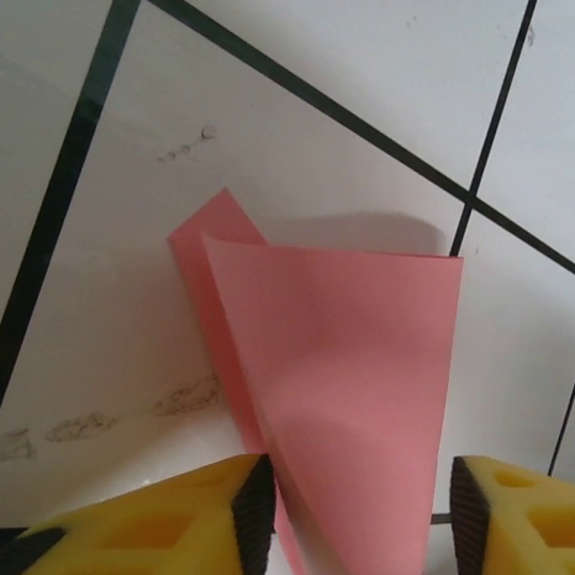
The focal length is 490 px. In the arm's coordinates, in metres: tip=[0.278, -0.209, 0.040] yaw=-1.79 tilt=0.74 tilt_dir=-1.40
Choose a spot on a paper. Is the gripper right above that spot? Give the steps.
Paper: at (331, 351)
Spot straight below the gripper: (291, 429)
Offset right in the picture ≈ 0.010 m
Offset up in the picture ≈ 0.018 m
Picture right, in the arm's axes = (cos(yaw), sin(yaw)) = (cos(-1.79), sin(-1.79)) = (-0.217, -0.976)
Picture up, in the arm's axes = (-sin(yaw), cos(yaw)) = (0.976, -0.217)
Move = offset right · picture right + offset up · picture up = 0.010 · (-0.217, -0.976) + 0.018 · (0.976, -0.217) = (0.015, -0.014) m
Target = tip + move = (0.278, -0.209) + (0.015, -0.014) = (0.293, -0.223) m
Distance to move = √(0.015² + (-0.014)²) = 0.021 m
Lined up (within 0.02 m)? 0.021 ≥ 0.02, so no
